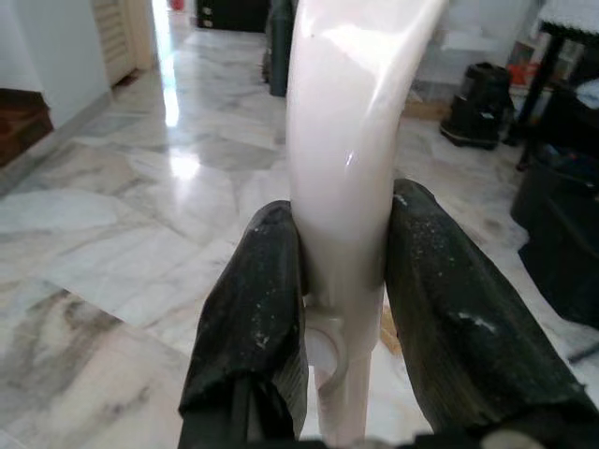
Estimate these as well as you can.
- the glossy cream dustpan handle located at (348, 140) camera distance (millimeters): 67
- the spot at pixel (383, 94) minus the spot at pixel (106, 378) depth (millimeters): -802
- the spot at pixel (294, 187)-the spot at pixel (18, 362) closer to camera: spot at pixel (294, 187)
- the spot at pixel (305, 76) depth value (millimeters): 68
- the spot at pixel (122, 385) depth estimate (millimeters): 857
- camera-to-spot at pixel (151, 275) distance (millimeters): 1119
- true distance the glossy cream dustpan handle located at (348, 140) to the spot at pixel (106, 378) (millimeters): 995
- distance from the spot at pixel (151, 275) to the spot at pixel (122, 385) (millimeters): 338
